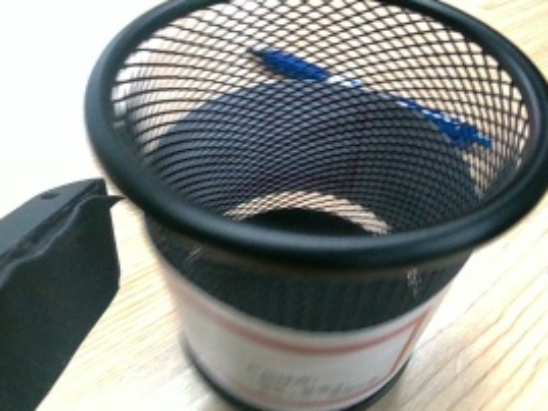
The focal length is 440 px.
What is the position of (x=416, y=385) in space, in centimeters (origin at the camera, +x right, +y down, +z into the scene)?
(4.7, 6.0, 14.4)

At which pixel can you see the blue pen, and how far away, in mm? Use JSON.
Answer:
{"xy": [296, 66], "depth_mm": 131}

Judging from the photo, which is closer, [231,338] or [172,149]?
[231,338]

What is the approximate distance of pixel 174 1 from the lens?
10.9 centimetres

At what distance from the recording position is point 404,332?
0.313 feet

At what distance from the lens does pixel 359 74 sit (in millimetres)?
130

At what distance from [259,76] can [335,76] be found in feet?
0.075

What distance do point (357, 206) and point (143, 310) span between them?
0.086 metres

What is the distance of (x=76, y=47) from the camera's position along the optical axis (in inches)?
10.77

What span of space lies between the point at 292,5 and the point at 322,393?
0.334 ft

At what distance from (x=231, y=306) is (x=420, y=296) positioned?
37mm

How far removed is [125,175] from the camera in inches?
3.05

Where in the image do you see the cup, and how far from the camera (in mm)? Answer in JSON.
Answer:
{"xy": [322, 200], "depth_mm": 166}

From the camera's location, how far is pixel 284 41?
125 mm

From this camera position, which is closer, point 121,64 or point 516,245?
point 121,64

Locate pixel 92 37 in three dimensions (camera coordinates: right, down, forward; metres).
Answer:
(-0.112, -0.105, 0.282)

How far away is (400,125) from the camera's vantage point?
0.431 feet

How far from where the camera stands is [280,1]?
0.384ft

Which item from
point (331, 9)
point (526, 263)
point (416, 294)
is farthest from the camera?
point (526, 263)
